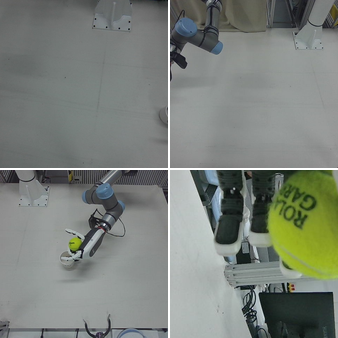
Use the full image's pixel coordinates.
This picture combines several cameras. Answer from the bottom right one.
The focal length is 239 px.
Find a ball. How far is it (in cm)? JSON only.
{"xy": [313, 225], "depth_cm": 9.9}
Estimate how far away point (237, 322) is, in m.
0.839
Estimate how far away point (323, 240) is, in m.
0.099
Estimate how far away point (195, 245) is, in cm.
52.8
